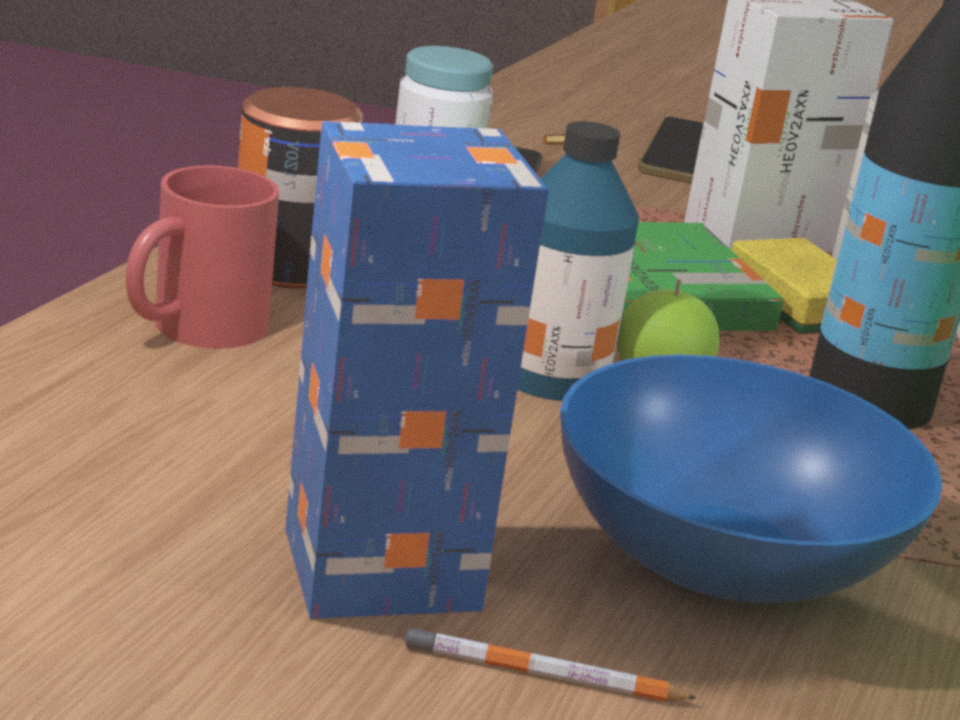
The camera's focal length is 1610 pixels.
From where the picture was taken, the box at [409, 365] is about 65.4 cm away.
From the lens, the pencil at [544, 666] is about 68.1 cm away.
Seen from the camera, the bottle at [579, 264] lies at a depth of 88.3 cm.
